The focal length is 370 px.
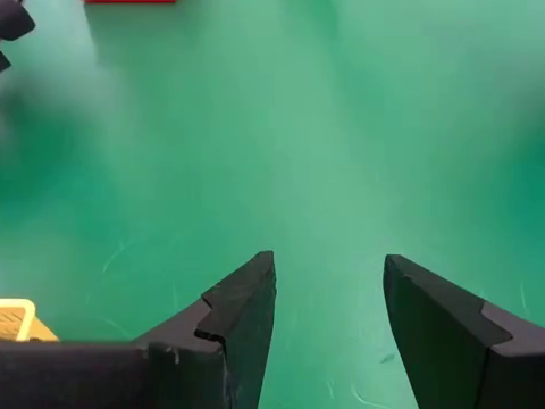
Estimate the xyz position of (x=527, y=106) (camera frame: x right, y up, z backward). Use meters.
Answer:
(0.258, 0.100, -0.354)

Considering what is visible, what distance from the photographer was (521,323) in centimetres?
6.1

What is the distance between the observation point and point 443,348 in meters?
0.068

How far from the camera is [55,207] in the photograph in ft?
1.083

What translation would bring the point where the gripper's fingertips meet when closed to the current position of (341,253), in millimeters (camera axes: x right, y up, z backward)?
(36, -20, -178)

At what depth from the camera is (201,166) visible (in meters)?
0.341

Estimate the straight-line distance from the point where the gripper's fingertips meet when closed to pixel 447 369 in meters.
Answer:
0.046

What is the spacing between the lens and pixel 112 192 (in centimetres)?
33.4

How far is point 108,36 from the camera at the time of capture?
1.480 feet

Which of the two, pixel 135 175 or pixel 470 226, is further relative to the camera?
pixel 135 175

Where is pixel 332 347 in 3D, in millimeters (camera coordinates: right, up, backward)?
(41, -98, -250)

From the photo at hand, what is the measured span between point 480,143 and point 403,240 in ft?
0.437

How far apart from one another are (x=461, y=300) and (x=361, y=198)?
0.807ft

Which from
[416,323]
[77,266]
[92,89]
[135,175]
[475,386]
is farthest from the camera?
[92,89]

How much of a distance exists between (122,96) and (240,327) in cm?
38.6

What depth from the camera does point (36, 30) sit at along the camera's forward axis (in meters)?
0.468

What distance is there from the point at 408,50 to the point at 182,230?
31.4 centimetres

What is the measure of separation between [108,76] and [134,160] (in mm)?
129

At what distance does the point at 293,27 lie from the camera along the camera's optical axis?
439 millimetres

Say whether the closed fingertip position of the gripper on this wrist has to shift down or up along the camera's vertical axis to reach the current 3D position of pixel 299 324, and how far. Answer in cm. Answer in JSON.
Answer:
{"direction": "down", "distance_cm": 6.6}

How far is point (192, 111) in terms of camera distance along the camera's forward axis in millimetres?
378

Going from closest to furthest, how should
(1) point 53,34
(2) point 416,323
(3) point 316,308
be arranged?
1. (2) point 416,323
2. (3) point 316,308
3. (1) point 53,34

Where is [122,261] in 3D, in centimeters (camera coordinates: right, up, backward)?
(-11.8, -4.5, -29.8)

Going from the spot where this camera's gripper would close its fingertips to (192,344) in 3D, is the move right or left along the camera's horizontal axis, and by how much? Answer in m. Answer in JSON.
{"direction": "left", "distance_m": 0.030}

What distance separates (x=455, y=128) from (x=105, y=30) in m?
0.420

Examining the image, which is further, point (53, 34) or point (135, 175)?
point (53, 34)

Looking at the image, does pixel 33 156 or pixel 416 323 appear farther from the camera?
pixel 33 156
